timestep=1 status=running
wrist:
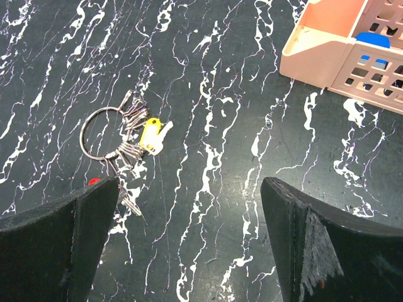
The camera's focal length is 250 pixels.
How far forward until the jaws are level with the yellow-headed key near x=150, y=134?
0.162 m
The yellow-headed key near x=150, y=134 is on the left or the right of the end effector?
Left
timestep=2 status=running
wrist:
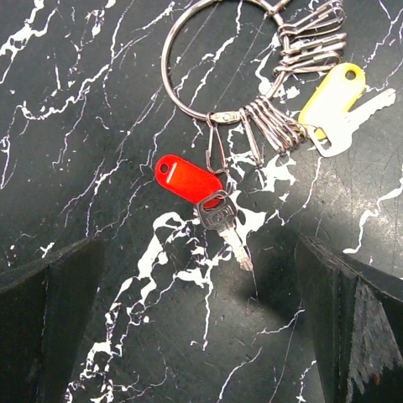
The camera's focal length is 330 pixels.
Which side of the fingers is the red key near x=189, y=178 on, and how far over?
Left 0.008 m
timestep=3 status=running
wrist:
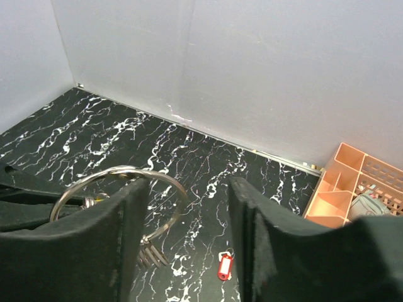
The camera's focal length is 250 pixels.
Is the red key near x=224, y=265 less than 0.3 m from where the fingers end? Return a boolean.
False
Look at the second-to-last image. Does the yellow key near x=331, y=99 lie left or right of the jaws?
Right
